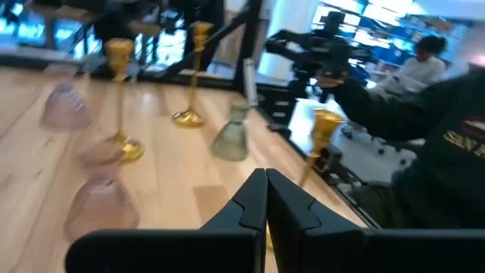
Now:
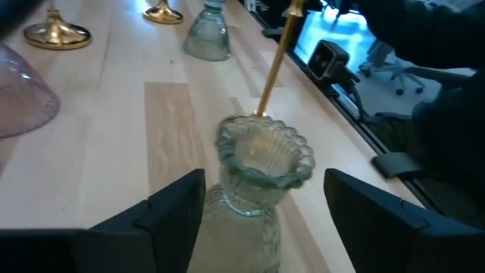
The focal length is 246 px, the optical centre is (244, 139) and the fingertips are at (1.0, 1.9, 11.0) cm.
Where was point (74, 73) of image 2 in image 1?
[140, 185]
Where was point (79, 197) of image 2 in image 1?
out of view
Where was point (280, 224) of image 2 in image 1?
out of view
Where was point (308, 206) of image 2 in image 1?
out of view
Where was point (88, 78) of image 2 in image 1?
[150, 188]
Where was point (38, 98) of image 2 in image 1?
[126, 217]
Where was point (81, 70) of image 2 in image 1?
[144, 181]
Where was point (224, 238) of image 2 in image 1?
out of view
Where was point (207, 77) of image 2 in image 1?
[235, 177]
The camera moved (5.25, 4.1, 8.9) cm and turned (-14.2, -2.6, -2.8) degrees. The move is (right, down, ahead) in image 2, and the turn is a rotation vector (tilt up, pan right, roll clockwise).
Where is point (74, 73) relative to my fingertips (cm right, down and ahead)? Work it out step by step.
Match in image 1: (140, 185)
Lens distortion: small
Without the rotation = (140, 185) rotated by (14.2, 2.6, 2.8) degrees = (154, 119)
Parallax in x = 154 - 74 = 80 px
Pixels from centre = 154 - 244 = -90 px
Depth = (focal length * move right - pixels from centre * move ahead) / parallax = (246 * 5.25 - (-90) * 8.9) / 80 = (1291.5 - (-801)) / 80 = 2092.5 / 80 = 26.2 cm
Right of the camera: about -18.3 cm
Down from the camera: about -7.1 cm
Offset = (right, down, depth) - fingertips = (-18.3, -7.1, 26.2) - (1.0, 1.9, 11.0) = (-19.3, -9.0, 15.2) cm
Would closing now pinch that exact spot? no
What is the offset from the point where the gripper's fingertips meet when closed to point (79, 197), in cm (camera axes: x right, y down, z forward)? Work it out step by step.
Match in image 1: out of view, so can't triangulate
Estimated depth: about 16.4 cm
Right of the camera = (x - centre x) * depth / focal length = (79 - 244) * 16.4 / 246 = -11.0 cm
Down from the camera = (y - centre y) * depth / focal length = (197 - 139) * 16.4 / 246 = 3.9 cm
Offset = (right, down, depth) - fingertips = (-11.0, 3.9, 16.4) - (1.0, 1.9, 11.0) = (-12.0, 2.0, 5.4) cm
Would closing now pinch that exact spot? no
